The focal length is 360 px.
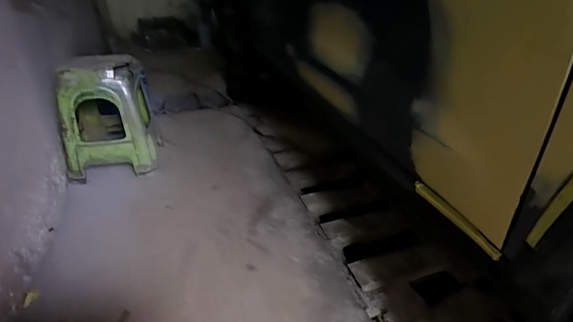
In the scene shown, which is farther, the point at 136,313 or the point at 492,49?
the point at 136,313

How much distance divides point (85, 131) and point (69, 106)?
0.452m

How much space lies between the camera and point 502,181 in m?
0.694

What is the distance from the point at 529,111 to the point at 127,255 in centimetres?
122.2

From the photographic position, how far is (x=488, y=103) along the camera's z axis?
643mm

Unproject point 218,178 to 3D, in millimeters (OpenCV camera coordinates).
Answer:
(-324, 83, 1716)

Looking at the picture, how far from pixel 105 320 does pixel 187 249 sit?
0.307 meters

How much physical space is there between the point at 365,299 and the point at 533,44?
834 mm

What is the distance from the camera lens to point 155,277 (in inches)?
45.68

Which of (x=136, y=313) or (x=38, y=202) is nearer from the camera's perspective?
(x=136, y=313)

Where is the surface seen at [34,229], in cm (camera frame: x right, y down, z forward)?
(-85.5, 23.2, 122.8)

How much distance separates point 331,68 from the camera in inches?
53.77

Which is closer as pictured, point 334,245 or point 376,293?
point 376,293

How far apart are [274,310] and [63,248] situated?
2.628 ft

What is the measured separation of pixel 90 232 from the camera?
53.19 inches

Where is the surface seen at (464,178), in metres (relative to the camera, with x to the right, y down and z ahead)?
(0.358, 0.036, 0.730)

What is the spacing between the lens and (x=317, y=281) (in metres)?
1.130

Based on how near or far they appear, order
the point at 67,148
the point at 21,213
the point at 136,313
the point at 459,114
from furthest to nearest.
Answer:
the point at 67,148
the point at 21,213
the point at 136,313
the point at 459,114

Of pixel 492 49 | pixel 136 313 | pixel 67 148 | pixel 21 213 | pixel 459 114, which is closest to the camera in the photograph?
pixel 492 49

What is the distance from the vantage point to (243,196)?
1671mm

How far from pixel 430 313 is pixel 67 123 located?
4.867ft

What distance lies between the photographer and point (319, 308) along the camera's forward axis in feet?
3.385

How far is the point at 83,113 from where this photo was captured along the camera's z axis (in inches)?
68.44
